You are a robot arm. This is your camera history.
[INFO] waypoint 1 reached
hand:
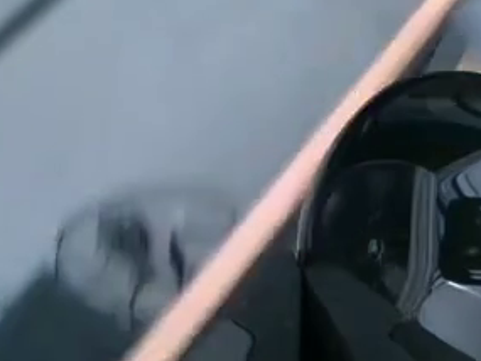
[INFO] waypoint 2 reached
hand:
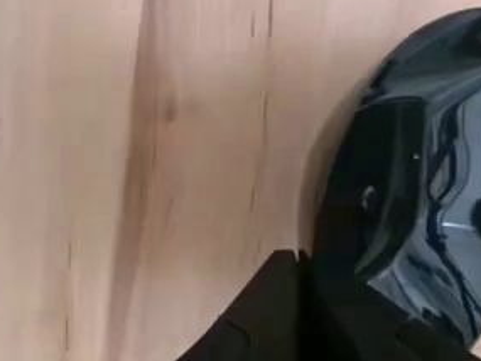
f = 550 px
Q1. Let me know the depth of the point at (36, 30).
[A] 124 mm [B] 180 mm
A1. [A] 124 mm

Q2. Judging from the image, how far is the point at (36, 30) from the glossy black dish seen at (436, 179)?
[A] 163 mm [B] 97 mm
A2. [B] 97 mm

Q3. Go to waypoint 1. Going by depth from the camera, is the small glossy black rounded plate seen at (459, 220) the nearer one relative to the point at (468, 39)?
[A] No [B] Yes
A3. [B] Yes

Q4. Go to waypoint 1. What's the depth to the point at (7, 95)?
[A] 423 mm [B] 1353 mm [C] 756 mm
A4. [B] 1353 mm

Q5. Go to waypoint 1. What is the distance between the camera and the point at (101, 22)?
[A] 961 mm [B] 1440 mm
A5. [B] 1440 mm

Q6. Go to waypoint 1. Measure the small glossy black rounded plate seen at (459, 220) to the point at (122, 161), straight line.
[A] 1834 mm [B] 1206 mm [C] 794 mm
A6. [B] 1206 mm

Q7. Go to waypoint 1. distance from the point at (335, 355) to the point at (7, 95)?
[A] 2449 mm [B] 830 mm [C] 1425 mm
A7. [C] 1425 mm

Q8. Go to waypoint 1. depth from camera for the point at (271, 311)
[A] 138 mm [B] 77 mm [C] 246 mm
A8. [B] 77 mm

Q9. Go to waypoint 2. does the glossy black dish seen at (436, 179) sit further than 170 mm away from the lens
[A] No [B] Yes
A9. [A] No

